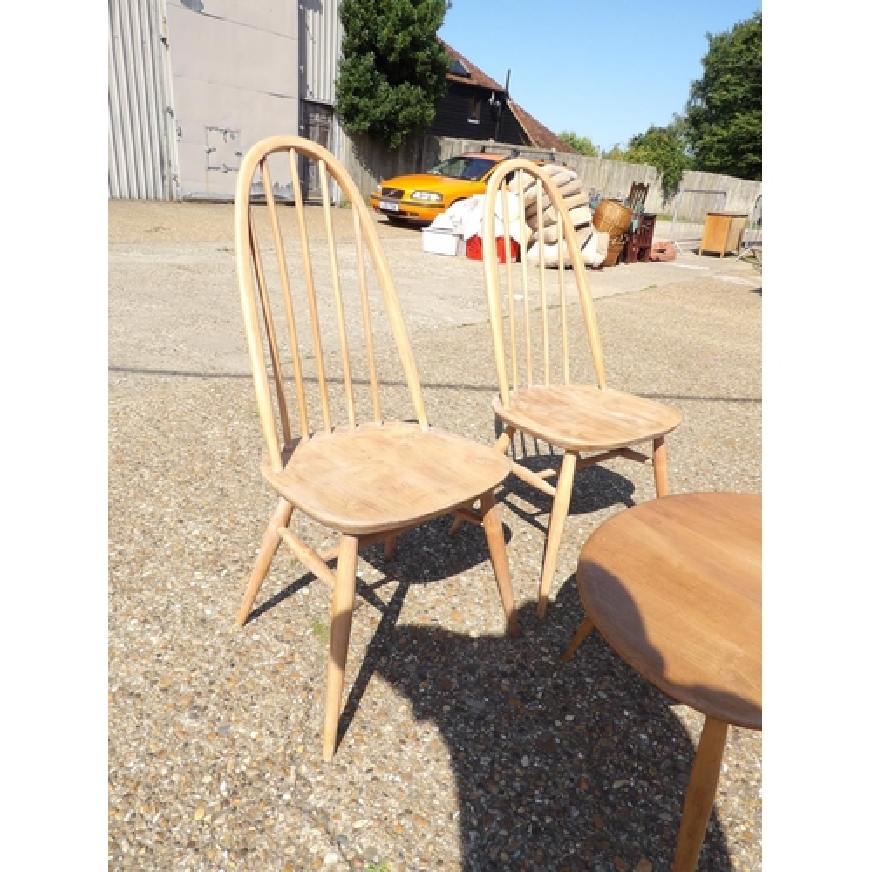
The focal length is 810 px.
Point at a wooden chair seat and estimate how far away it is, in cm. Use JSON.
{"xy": [386, 476], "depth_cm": 125.9}
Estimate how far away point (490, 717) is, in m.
1.275
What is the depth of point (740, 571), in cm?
113.7
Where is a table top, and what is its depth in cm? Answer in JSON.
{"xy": [684, 599], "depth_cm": 108.5}
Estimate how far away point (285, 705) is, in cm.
127.2
